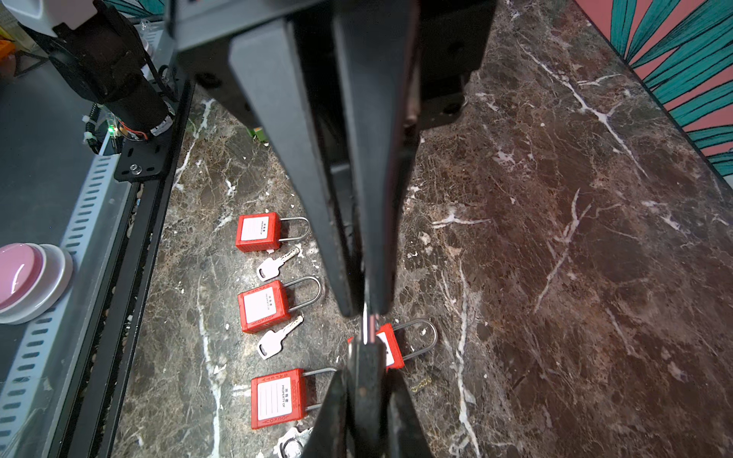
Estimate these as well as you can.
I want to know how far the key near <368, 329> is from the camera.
about 8 centimeters
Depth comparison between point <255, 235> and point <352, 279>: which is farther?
point <255, 235>
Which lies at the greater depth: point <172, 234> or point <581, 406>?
point <172, 234>
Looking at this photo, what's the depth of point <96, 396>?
about 26 centimeters
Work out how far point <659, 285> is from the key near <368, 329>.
about 37 centimeters
